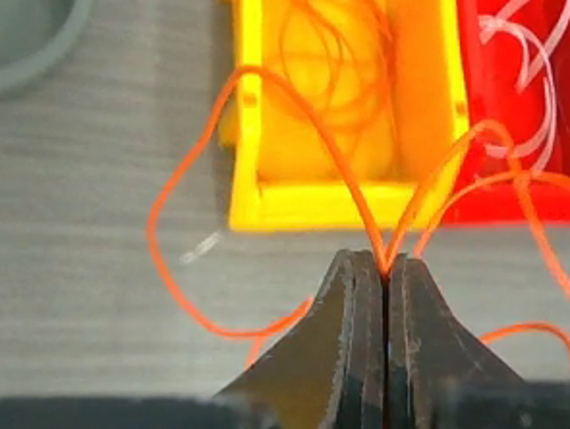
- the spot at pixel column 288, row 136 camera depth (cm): 44.9
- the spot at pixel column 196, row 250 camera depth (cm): 42.9
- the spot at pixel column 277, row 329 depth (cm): 43.3
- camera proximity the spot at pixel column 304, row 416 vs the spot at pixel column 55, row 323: spot at pixel column 304, row 416
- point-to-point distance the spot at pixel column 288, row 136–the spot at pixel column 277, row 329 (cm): 11.1
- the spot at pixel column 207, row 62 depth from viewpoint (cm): 44.9
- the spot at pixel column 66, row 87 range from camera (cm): 42.8
